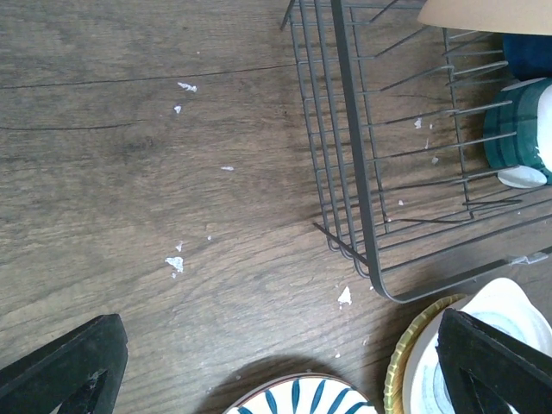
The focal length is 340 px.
The spot at (165, 199): less than 100 mm from camera? True or false? Answer: false
Tell which is farther away: the spot at (373, 254) or the spot at (512, 164). Use a full sentence. Answer: Of the pair the spot at (373, 254) and the spot at (512, 164), the one farther out is the spot at (512, 164).
Could you work out the distance between the spot at (234, 388) and the spot at (373, 254)? Use a full sentence. Answer: Going straight from the spot at (234, 388) to the spot at (373, 254) covers 185 mm.
What is the depth value of the spot at (234, 388)? Use a full sentence. Answer: The camera sees the spot at (234, 388) at a depth of 292 mm.
what is distance of the spot at (171, 274) to the camera
Use a full sentence. Answer: The camera is separated from the spot at (171, 274) by 269 mm.
Find the distance between the spot at (62, 163) and the camera. Use a full sentence. Answer: Judging by eye, the spot at (62, 163) is 237 mm from the camera.
depth of the spot at (22, 74)
Use a full sentence. Answer: Looking through the camera, the spot at (22, 74) is about 226 mm away.
